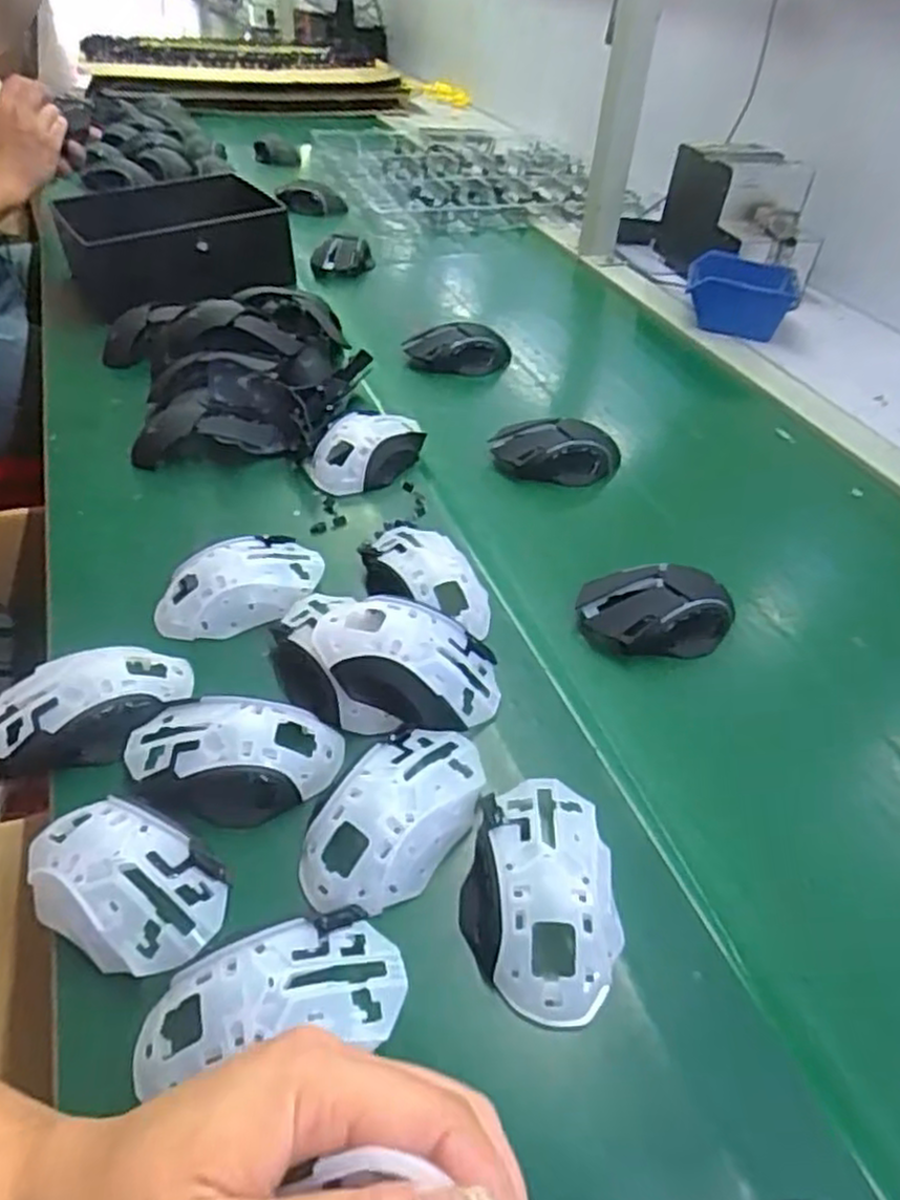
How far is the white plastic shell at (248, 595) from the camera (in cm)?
53.1
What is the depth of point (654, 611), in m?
0.520
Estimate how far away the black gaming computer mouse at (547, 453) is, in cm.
68.5
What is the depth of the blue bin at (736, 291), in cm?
95.7
